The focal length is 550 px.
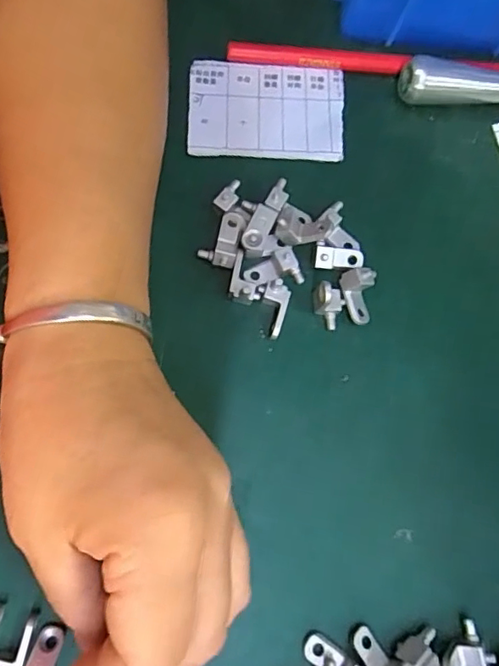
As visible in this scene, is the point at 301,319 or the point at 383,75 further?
the point at 383,75

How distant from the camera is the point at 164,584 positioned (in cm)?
15.0

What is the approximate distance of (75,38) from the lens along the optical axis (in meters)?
0.185

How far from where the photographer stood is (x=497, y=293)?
0.264 metres

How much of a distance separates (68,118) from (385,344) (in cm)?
16.3

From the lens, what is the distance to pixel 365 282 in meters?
0.244

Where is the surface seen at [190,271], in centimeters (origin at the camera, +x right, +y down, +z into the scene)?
(-2.7, -2.9, 24.5)

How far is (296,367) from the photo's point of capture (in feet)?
0.803

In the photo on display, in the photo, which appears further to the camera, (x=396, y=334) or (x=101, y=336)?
(x=396, y=334)

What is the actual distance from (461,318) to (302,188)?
0.305ft

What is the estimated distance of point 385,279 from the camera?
262 mm

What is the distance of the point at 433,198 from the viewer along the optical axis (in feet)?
0.884

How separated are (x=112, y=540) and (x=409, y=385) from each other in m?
0.149

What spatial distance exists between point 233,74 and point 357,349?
5.94 inches

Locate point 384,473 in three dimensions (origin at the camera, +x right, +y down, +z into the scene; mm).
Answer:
(54, 56, 238)

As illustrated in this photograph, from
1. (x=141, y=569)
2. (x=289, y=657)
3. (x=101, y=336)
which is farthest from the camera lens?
(x=289, y=657)

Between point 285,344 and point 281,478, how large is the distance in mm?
56

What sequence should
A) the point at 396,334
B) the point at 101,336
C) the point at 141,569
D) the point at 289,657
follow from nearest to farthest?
the point at 141,569 → the point at 101,336 → the point at 289,657 → the point at 396,334

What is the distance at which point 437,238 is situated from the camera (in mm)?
266

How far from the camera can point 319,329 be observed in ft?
0.819

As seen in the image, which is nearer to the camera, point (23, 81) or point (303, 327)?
point (23, 81)

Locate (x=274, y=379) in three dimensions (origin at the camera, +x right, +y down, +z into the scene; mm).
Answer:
(10, 19, 242)

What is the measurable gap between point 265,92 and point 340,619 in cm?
23.7
